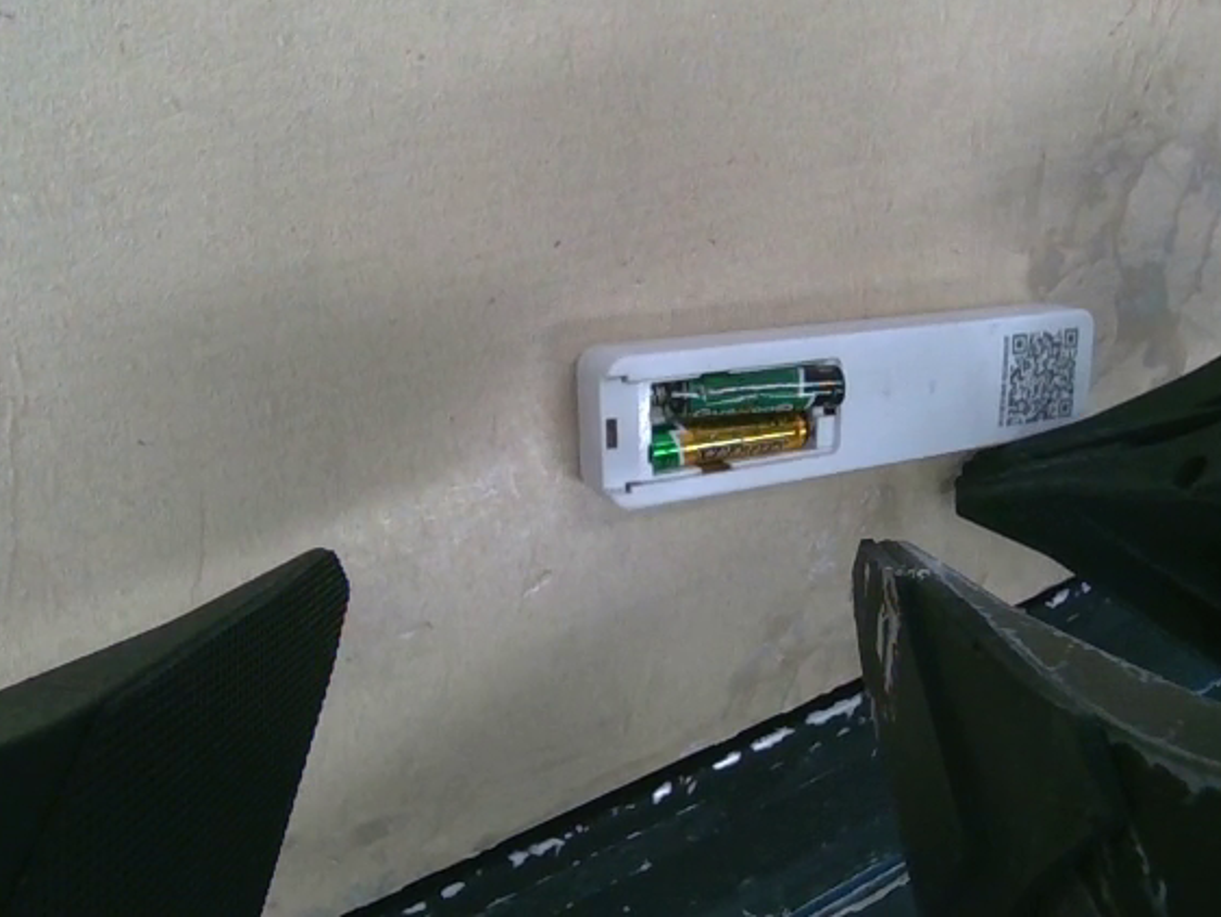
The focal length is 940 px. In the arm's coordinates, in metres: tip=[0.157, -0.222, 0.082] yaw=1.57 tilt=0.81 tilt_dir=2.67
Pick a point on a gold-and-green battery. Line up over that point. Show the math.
Gold-and-green battery: pixel (694, 444)
Going straight down, the gripper lands at: (485, 468)
Error right in the image ≈ 0.043 m
Error up in the image ≈ 0.006 m
Image right, in the arm's axes = (cos(yaw), sin(yaw)) = (cos(1.57), sin(1.57)) = (0.001, 1.000)
Image up, in the arm's axes = (-sin(yaw), cos(yaw)) = (-1.000, 0.001)
Move = error right × image right + error up × image up = 0.043 × (0.001, 1.000) + 0.006 × (-1.000, 0.001) = (-0.006, 0.043) m
New position = tip + move = (0.157, -0.222) + (-0.006, 0.043) = (0.151, -0.179) m
Length of the move = √((-0.006)² + 0.043²) = 0.043 m
Lined up already (within 0.02 m)? 0.043 ≥ 0.02, so no
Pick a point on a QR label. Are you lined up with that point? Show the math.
QR label: pixel (1039, 353)
Going straight down, the gripper lands at: (485, 468)
Error right in the image ≈ 0.148 m
Error up in the image ≈ 0.023 m
Image right, in the arm's axes = (cos(yaw), sin(yaw)) = (cos(1.57), sin(1.57)) = (0.001, 1.000)
Image up, in the arm's axes = (-sin(yaw), cos(yaw)) = (-1.000, 0.001)
Move = error right × image right + error up × image up = 0.148 × (0.001, 1.000) + 0.023 × (-1.000, 0.001) = (-0.023, 0.148) m
New position = tip + move = (0.157, -0.222) + (-0.023, 0.148) = (0.134, -0.074) m
Length of the move = √((-0.023)² + 0.148²) = 0.150 m
Lined up (within 0.02 m)? 0.150 ≥ 0.02, so no
